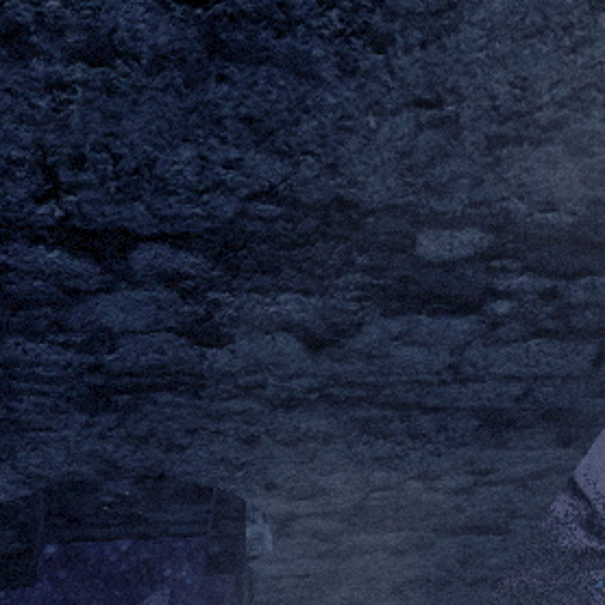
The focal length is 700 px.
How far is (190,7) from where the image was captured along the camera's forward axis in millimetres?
1380

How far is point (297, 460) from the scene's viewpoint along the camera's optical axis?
2691mm

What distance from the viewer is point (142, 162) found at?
65.7 inches

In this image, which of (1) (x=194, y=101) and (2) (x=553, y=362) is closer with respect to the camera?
(1) (x=194, y=101)

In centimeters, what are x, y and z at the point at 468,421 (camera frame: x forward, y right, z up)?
(261, 62, -41)

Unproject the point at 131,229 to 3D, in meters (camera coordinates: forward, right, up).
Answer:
(1.83, -0.41, 0.20)

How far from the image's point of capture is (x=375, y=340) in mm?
2227

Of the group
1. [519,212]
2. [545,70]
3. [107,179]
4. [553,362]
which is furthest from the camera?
[553,362]

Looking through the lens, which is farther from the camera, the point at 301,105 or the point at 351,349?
the point at 351,349

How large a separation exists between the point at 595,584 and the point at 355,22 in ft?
13.6

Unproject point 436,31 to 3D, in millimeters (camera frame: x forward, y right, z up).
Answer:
(1433, 293, 599)

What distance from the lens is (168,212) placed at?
1788mm

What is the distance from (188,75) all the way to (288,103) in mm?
226

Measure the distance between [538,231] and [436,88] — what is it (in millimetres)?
604

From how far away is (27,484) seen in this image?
2.63m

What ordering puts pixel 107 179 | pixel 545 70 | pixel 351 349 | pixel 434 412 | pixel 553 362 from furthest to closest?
1. pixel 434 412
2. pixel 553 362
3. pixel 351 349
4. pixel 107 179
5. pixel 545 70

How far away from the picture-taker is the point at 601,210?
1872mm

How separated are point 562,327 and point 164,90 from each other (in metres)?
1.47

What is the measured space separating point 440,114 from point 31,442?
5.44 feet

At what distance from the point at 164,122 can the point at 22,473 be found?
1.46m

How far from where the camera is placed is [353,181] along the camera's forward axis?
1.75 metres

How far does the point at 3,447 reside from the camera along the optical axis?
97.0 inches

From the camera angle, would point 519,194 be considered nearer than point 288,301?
Yes
